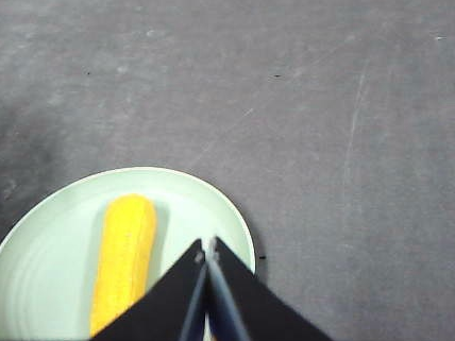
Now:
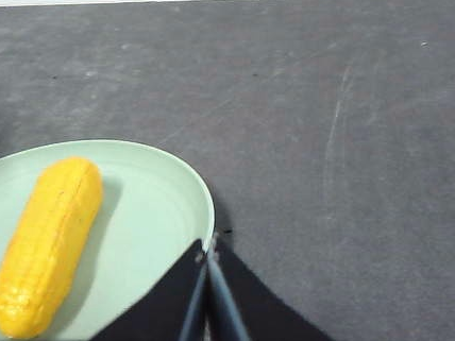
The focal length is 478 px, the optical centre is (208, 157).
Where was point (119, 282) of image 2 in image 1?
hidden
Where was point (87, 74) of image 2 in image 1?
[119, 71]
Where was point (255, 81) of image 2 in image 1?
[278, 84]
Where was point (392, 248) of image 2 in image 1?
[398, 277]
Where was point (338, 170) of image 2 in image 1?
[354, 194]
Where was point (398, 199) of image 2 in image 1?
[404, 227]
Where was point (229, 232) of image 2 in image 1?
[263, 258]
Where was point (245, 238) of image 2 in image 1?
[277, 265]
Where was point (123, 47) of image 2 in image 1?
[148, 34]
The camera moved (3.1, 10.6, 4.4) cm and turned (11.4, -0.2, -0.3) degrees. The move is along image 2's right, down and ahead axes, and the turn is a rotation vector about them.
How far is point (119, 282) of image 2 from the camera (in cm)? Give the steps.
In image 1: hidden, so can't triangulate
Depth ≈ 27.9 cm
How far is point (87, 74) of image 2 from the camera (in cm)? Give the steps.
In image 1: (119, 71)
Lens distortion: small
Corrected for the turn = (119, 71) rotated by (-11.4, 0.2, 0.3) degrees = (122, 167)
Parallax in y = 167 - 74 = 93 px
Pixels from centre = 167 - 157 = 10 px
Depth = (focal length · move down - pixels from centre · move ahead) / parallax = (478 · 10.6 - 10 · 4.4) / 93 = (5066.8 - 44) / 93 = 5022.8 / 93 = 54.0 cm
